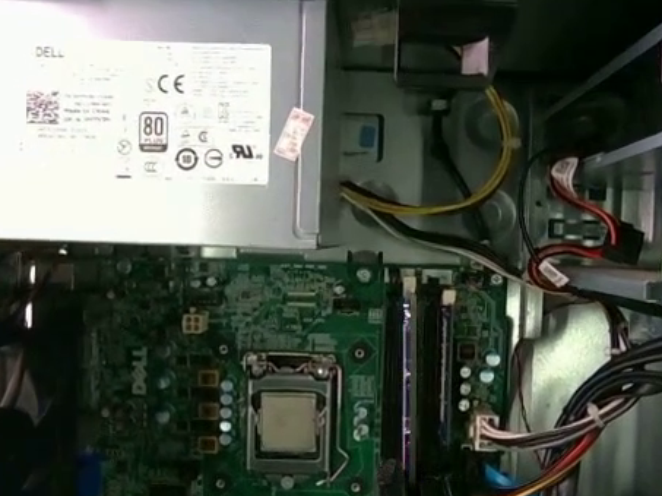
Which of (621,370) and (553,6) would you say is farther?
(621,370)

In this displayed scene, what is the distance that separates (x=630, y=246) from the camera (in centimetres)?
23.3

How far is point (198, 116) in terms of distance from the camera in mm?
179

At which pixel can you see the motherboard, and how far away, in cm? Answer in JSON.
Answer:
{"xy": [189, 340], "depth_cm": 32.4}

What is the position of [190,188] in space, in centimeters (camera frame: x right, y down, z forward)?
(-4.2, -1.8, 18.0)

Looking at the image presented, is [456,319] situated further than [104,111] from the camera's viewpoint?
Yes

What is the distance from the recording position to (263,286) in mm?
322

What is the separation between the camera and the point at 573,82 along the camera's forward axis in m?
0.305

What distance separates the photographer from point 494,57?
17.6cm

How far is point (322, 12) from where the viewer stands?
0.176 metres

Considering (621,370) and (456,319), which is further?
(456,319)

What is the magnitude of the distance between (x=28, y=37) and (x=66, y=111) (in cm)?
2.5

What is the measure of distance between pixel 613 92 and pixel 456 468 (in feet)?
0.678

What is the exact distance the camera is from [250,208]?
17.9cm

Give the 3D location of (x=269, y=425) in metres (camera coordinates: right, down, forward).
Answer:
(-0.033, 0.096, 0.315)

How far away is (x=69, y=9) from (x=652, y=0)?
178 millimetres

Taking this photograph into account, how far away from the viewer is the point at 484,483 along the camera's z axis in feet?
0.939

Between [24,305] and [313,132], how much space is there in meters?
0.186
